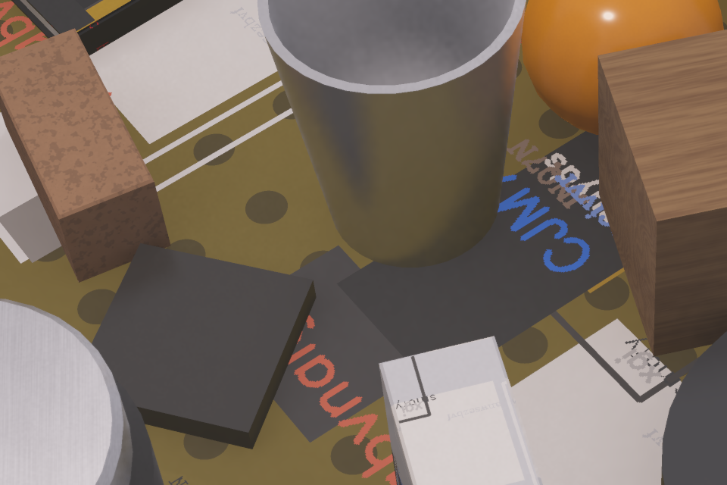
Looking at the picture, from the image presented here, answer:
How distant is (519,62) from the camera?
0.70 m

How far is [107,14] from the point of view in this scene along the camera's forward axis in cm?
71.7

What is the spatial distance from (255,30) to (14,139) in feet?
0.30

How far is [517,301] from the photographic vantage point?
0.64 metres

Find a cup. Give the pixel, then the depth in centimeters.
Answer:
[407, 139], 59.6 centimeters

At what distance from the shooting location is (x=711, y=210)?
57.9 centimetres

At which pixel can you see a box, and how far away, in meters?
[79, 155], 0.652 meters

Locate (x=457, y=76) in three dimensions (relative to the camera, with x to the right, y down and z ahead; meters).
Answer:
(0.025, -0.044, 0.579)

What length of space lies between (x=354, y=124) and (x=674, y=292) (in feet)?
0.33

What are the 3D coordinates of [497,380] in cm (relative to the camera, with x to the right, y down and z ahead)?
(3.3, 3.3, 52.9)

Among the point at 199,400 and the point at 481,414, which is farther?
the point at 199,400

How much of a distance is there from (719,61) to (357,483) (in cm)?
15.6

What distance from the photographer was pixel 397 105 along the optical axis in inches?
22.91

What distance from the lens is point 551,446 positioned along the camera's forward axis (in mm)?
611

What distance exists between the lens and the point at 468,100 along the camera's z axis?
0.59m

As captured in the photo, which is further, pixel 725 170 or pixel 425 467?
pixel 725 170

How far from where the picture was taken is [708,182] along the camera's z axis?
585 mm

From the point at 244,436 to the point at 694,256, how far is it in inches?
5.35
